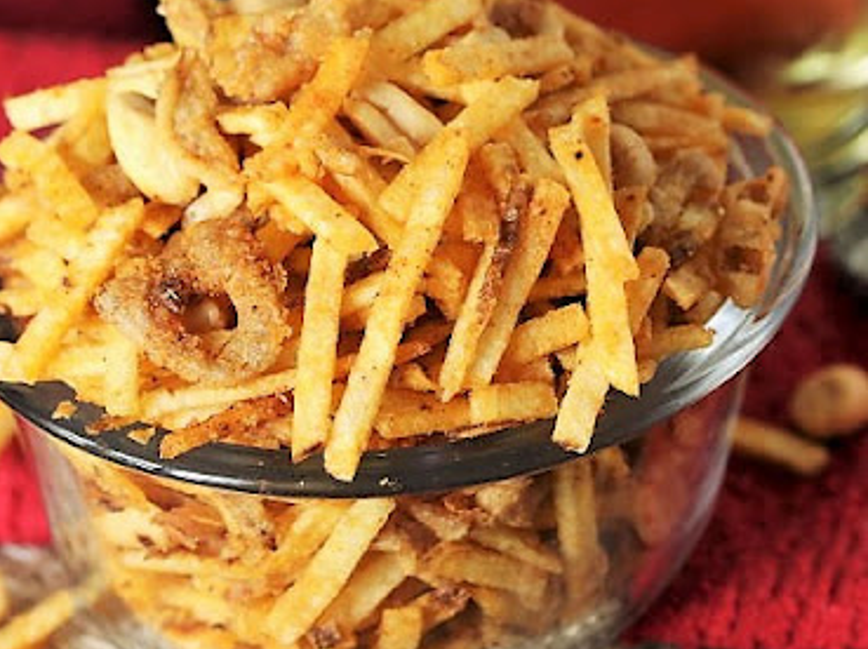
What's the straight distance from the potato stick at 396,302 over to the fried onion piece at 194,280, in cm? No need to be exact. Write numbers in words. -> Three centimetres.
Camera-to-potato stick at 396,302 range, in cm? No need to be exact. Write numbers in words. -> Fifty centimetres.
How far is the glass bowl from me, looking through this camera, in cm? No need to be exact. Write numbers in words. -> Fifty-two centimetres.
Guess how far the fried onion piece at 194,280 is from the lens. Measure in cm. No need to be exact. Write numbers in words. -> Fifty-one centimetres.
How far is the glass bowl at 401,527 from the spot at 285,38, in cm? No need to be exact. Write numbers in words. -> Six centimetres.
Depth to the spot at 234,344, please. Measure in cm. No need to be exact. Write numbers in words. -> Fifty-one centimetres.
